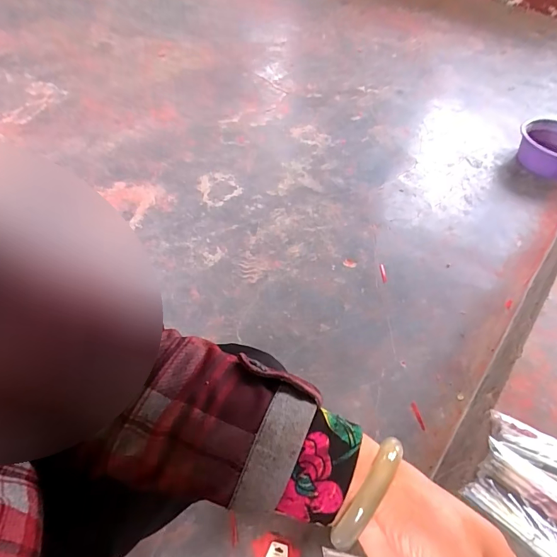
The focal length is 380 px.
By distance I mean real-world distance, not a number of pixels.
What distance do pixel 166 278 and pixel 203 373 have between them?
0.785m

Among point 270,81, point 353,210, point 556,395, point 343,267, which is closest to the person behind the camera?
point 556,395

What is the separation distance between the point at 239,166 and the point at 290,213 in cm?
29.2

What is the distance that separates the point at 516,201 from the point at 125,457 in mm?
1376

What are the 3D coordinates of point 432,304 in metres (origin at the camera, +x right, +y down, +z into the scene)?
(0.404, 0.066, 0.986)

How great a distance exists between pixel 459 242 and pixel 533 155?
56.0 cm

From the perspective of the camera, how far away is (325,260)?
1.049 m

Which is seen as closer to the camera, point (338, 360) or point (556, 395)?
point (556, 395)

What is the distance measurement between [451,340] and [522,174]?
2.679 feet

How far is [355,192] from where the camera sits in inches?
48.19

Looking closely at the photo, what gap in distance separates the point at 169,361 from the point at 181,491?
8.9cm

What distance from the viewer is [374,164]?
1.308 metres

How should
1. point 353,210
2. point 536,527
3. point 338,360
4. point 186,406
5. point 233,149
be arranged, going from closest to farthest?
1. point 186,406
2. point 536,527
3. point 338,360
4. point 353,210
5. point 233,149

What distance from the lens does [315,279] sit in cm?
101.0

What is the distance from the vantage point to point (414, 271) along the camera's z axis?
1.040 metres

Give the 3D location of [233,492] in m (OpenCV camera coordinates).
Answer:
(-0.029, 0.138, 0.250)

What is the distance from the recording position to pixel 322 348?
888 millimetres

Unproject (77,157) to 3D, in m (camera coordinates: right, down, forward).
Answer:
(-0.690, -0.418, 1.338)

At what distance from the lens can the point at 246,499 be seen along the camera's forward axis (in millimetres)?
250

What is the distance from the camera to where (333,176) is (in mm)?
1255

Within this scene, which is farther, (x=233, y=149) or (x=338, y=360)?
(x=233, y=149)

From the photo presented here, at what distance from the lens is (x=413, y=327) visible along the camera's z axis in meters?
0.927

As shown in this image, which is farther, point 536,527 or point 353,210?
point 353,210
